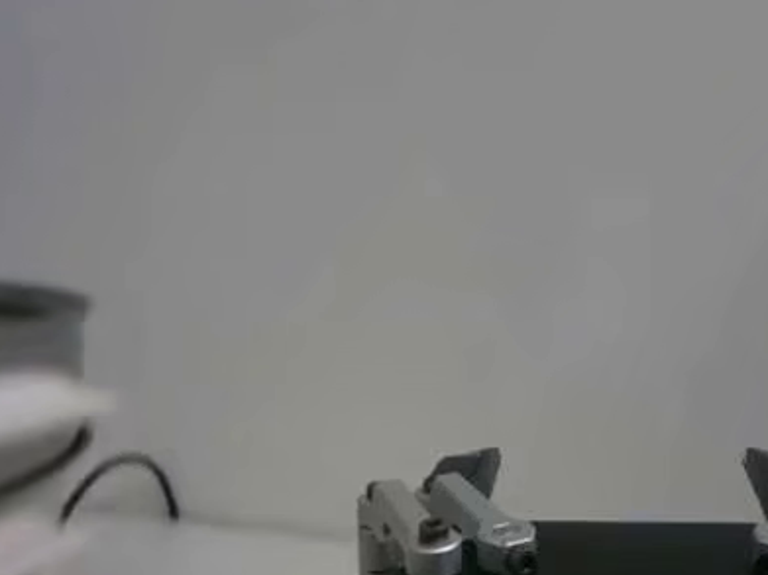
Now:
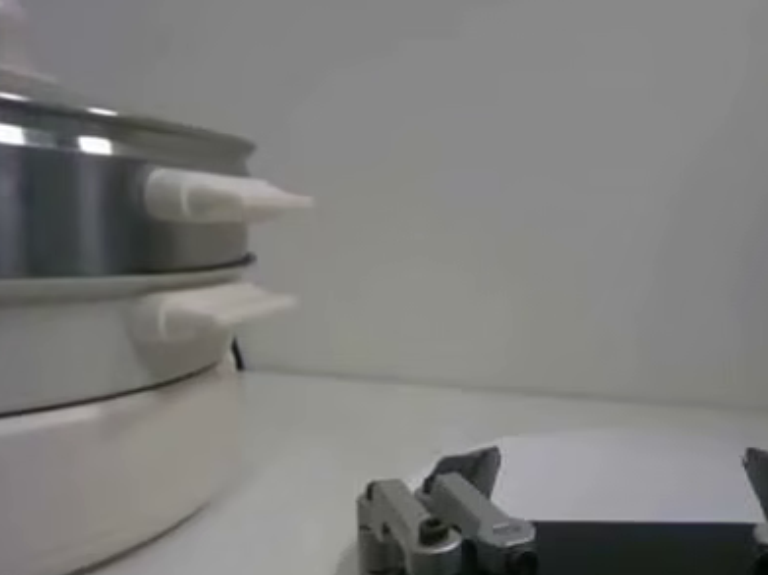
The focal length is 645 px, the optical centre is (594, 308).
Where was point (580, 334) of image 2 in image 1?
[575, 503]
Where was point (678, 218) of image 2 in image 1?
[699, 362]
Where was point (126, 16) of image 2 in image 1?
[74, 133]
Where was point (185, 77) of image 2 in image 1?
[131, 197]
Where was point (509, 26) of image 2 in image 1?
[491, 133]
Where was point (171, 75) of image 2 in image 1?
[117, 195]
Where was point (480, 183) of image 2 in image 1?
[454, 318]
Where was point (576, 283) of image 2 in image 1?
[570, 440]
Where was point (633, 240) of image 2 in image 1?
[641, 388]
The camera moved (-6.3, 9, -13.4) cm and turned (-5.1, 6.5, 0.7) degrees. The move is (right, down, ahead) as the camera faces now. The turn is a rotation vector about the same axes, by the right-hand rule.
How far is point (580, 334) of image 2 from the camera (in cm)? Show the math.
Same point in image 1: (575, 503)
Lens distortion: small
Corrected for the turn = (575, 503) rotated by (5.1, -6.5, -0.7) degrees = (504, 444)
Disparity in y = 444 - 334 = 110 px
Pixels from centre = 444 - 308 = 136 px
Depth = (focal length * move down - pixels from centre * move ahead) / disparity = (645 * 9 - 136 * (-13.4)) / 110 = (5805 - (-1822.4)) / 110 = 7627.4 / 110 = 69.3 cm
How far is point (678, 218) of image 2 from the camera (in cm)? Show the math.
Same point in image 1: (699, 362)
Lens distortion: small
Corrected for the turn = (699, 362) rotated by (5.1, -6.5, -0.7) degrees = (625, 303)
Disparity in y = 303 - 218 = 85 px
Pixels from centre = 303 - 308 = -5 px
Depth = (focal length * move down - pixels from centre * move ahead) / disparity = (645 * 9 - (-5) * (-13.4)) / 85 = (5805 - 67) / 85 = 5738 / 85 = 67.5 cm
